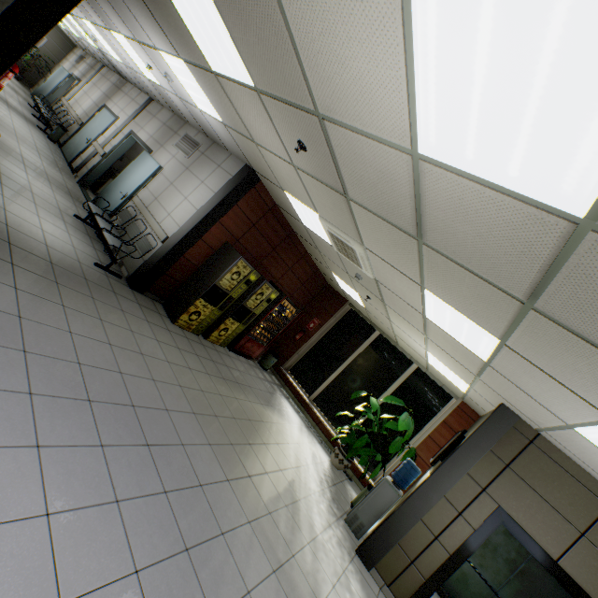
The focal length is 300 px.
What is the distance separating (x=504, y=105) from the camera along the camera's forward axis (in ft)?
4.22

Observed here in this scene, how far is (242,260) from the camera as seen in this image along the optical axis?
19.8 feet

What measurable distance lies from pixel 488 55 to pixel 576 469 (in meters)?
5.42

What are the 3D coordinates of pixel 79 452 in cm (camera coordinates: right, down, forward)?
(-174, 122, 238)

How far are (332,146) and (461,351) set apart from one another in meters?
3.44

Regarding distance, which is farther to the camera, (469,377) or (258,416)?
(258,416)

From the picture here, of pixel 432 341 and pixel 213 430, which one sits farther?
pixel 432 341

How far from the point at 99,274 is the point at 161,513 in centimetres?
412

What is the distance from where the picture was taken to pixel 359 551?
4.65m

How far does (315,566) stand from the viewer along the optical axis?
3.61m

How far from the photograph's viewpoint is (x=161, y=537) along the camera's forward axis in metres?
2.36

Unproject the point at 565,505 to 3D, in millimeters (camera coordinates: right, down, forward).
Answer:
(3611, 2789, 4047)

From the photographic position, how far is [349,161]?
105 inches

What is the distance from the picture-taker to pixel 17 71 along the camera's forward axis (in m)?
3.84

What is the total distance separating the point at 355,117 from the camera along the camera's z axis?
7.00ft

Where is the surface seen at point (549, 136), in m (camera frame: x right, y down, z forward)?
(1.04, -0.67, 1.24)

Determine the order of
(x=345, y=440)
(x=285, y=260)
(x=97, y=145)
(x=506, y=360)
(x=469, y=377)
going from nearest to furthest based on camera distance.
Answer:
(x=506, y=360) < (x=469, y=377) < (x=345, y=440) < (x=285, y=260) < (x=97, y=145)

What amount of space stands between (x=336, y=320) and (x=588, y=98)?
8.59 m

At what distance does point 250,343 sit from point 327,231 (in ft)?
13.6

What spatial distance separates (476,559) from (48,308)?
338 inches

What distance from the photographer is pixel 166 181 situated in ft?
22.4

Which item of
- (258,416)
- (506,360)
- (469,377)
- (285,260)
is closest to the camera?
(506,360)

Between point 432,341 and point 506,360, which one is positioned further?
point 432,341
